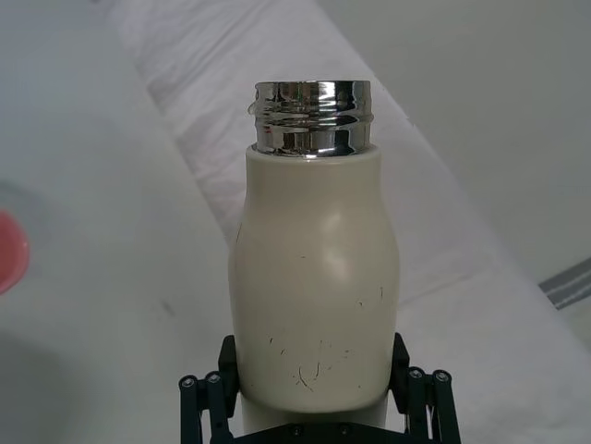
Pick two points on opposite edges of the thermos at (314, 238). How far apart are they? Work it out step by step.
Physical span ~ 12.0 cm
Edges: (314, 80), (314, 413)
Span in the image = 413 - 80 = 333 px
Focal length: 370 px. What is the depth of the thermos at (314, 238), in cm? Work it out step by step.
Distance from the camera = focal length * physical span / span in the image = 370 * 12.0 / 333 = 13.3 cm
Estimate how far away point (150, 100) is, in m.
0.63
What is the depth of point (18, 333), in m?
0.25
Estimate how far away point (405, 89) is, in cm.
76.3
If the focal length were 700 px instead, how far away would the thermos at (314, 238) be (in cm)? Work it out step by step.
Distance from the camera = focal length * physical span / span in the image = 700 * 12.0 / 333 = 25.2 cm
